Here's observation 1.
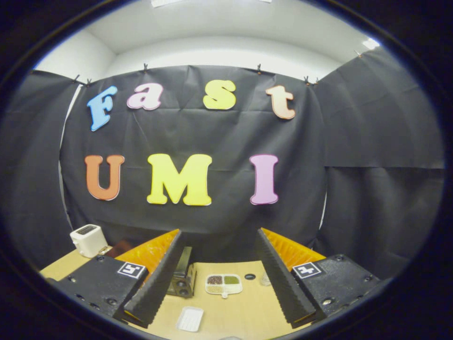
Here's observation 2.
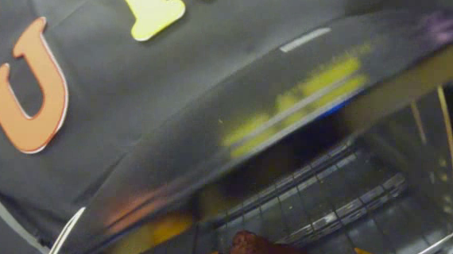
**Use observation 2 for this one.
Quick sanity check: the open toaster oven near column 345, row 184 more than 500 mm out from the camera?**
no

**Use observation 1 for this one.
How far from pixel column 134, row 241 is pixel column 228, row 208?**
582 mm

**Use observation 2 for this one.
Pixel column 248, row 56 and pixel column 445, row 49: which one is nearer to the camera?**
pixel column 445, row 49

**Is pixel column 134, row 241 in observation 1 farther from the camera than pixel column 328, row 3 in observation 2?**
yes

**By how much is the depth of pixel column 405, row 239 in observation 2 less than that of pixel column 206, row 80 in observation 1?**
647 mm

